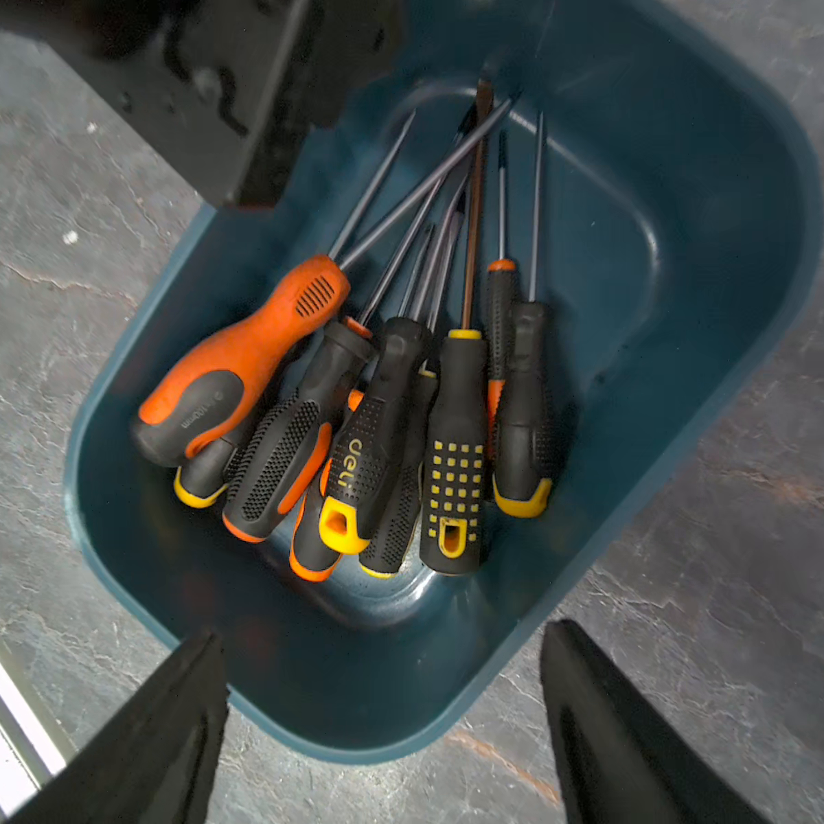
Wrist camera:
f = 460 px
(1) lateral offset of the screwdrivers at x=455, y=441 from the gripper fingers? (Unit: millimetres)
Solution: 29 to the right
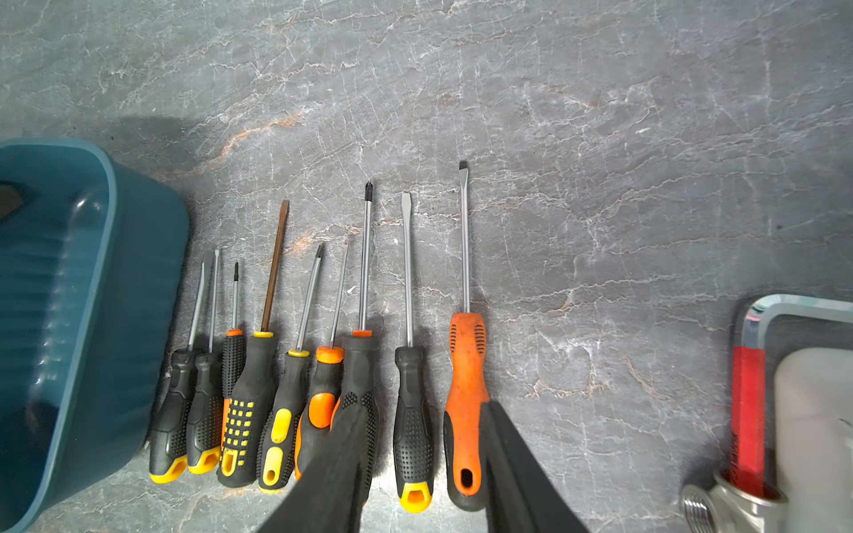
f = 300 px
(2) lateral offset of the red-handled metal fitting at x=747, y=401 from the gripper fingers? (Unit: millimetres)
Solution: 169 to the right
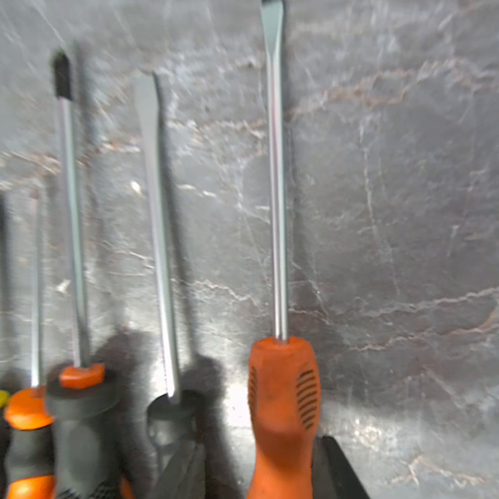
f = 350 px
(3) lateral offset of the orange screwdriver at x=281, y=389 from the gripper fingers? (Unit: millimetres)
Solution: 7 to the right
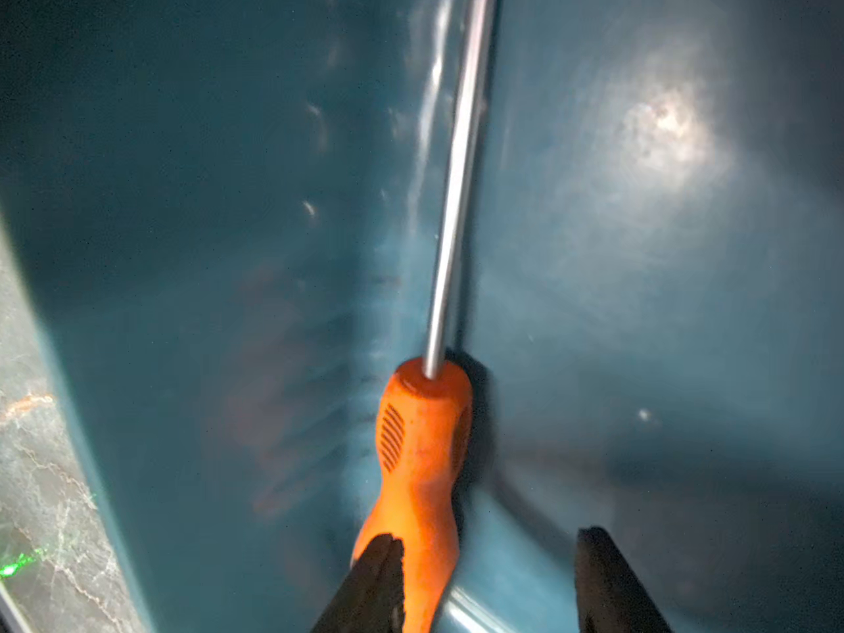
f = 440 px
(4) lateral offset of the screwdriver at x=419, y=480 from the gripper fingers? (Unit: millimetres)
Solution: 16 to the left
